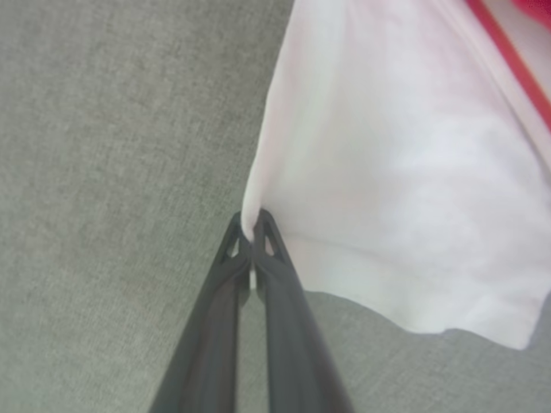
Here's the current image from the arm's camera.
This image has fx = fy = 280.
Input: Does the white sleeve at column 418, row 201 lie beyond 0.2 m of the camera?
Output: no
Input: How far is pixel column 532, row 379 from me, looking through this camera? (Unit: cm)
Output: 13 cm
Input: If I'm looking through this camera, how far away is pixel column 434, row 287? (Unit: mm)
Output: 111 mm
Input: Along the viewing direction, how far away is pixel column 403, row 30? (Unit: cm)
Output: 9 cm
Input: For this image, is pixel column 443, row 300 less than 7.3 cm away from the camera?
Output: no
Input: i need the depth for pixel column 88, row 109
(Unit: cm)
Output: 11 cm
